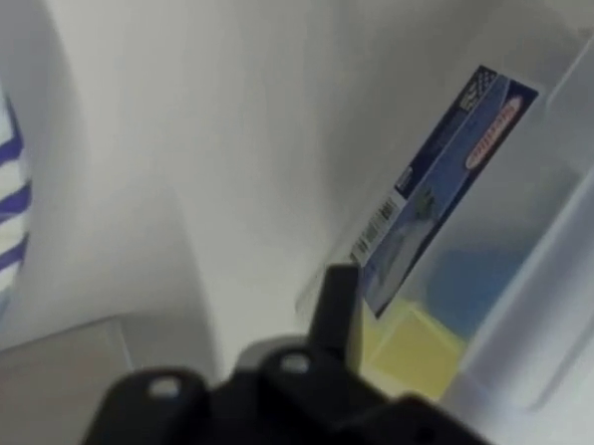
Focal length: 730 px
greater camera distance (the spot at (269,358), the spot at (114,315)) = the spot at (114,315)
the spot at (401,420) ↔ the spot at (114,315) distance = 0.174 meters
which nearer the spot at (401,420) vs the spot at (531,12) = the spot at (401,420)
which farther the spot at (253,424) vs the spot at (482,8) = the spot at (482,8)
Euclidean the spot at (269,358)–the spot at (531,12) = 0.182 meters
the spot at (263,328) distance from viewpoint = 0.274 meters
